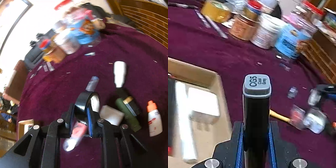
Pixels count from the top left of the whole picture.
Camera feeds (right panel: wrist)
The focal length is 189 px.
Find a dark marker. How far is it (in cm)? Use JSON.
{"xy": [256, 118], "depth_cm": 9.4}
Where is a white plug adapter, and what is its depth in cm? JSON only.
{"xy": [203, 102], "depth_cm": 28.1}
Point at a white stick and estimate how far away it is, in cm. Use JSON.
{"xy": [183, 118], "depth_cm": 24.9}
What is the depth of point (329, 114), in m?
0.532
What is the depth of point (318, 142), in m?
0.398
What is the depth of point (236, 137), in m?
0.099
